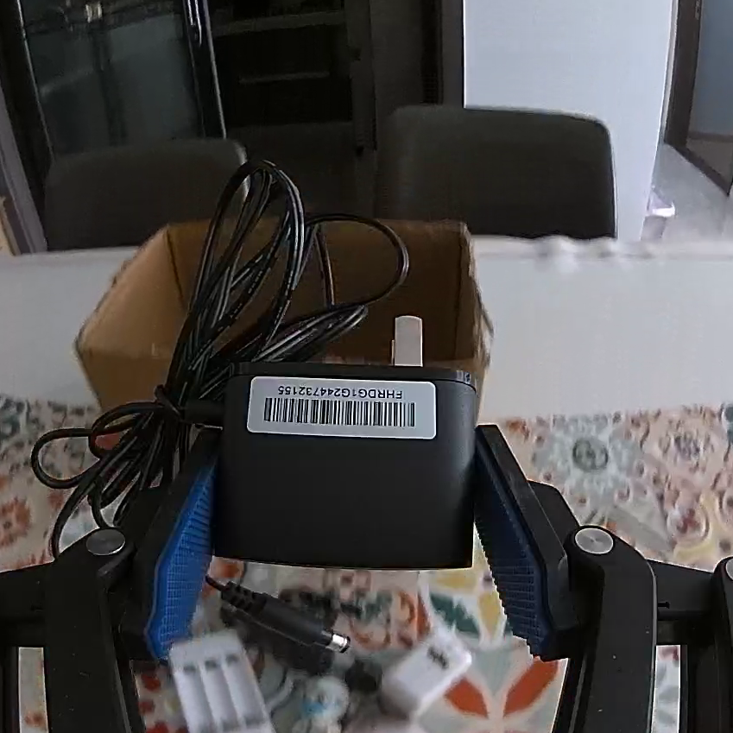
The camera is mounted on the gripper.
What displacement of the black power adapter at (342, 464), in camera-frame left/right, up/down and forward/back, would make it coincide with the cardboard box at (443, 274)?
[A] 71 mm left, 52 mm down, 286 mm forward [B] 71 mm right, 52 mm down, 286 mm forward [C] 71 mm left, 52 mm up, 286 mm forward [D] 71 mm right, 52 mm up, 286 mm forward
D
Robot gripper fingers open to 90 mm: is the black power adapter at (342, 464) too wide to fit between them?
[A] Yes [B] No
B
